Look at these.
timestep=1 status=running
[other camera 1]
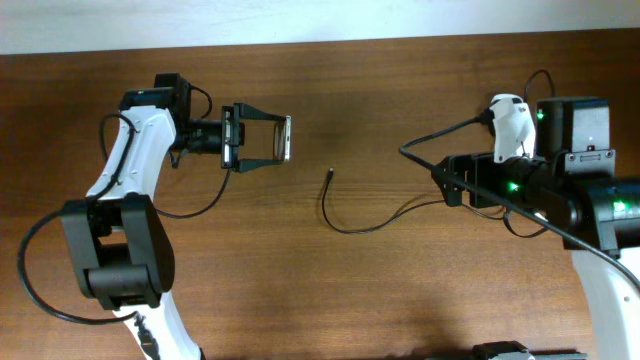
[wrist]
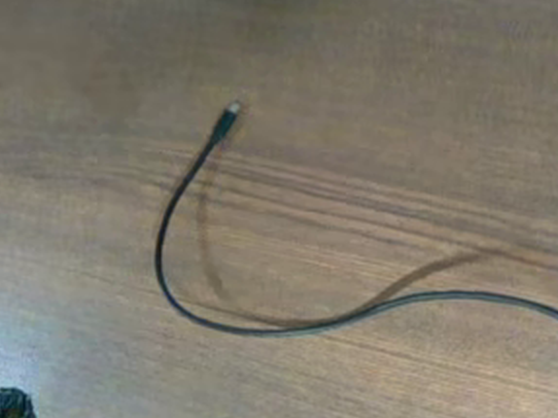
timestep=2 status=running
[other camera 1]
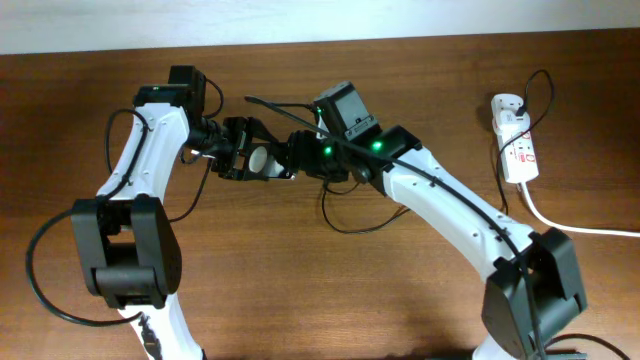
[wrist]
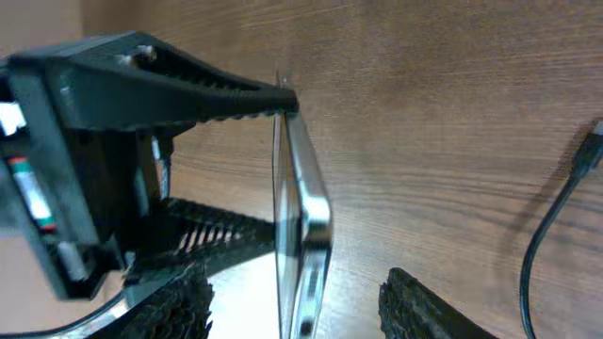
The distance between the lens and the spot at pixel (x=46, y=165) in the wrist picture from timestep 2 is 99 mm.
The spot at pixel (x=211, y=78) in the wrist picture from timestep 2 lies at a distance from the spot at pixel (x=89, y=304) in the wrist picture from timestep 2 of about 807 mm.
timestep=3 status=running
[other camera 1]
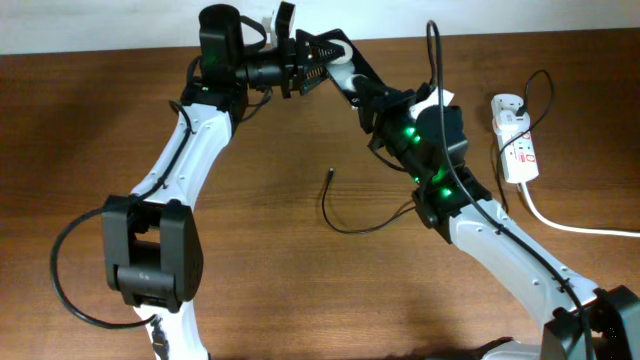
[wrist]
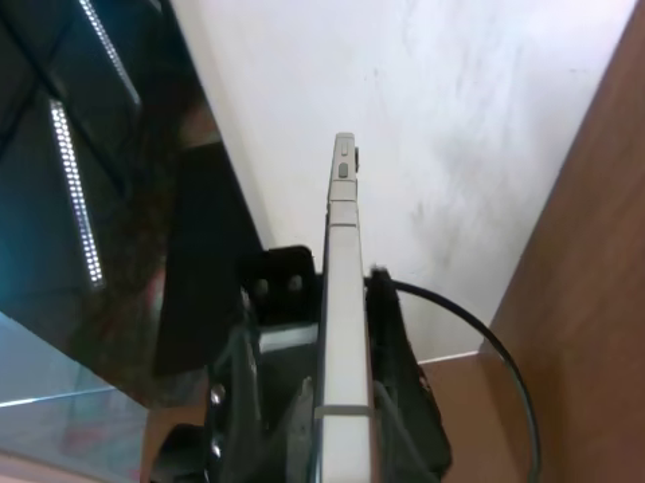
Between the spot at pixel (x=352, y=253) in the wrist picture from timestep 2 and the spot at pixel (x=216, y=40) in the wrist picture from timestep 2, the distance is 292 mm.
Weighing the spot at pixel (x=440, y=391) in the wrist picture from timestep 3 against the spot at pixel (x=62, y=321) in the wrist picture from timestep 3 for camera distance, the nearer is the spot at pixel (x=62, y=321) in the wrist picture from timestep 3.
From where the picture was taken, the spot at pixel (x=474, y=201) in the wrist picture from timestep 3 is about 553 mm away.
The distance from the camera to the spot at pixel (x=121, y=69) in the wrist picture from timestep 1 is 495 mm.
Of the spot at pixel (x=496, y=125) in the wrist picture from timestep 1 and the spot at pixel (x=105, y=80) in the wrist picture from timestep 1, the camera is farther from the spot at pixel (x=105, y=80) in the wrist picture from timestep 1.
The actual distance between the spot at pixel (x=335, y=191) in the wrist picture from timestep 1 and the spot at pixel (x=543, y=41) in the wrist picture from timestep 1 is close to 169 mm.
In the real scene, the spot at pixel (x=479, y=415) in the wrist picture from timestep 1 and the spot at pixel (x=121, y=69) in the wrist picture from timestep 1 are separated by 355 mm, point to point.
